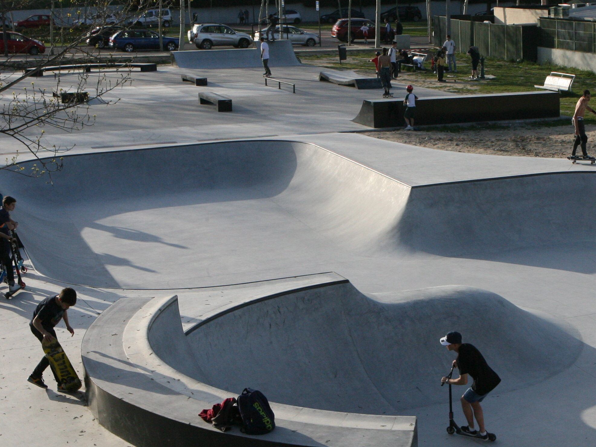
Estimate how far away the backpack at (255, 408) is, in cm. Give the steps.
Edge pixels: (255, 389), (255, 434)
Physical span ≈ 34.1 cm
Apparent span = 434 - 389 = 45 px
Focal length ≈ 870 px
Distance from the camera = focal length * physical span / apparent span = 870 * 34.1 / 45 = 659.3 cm
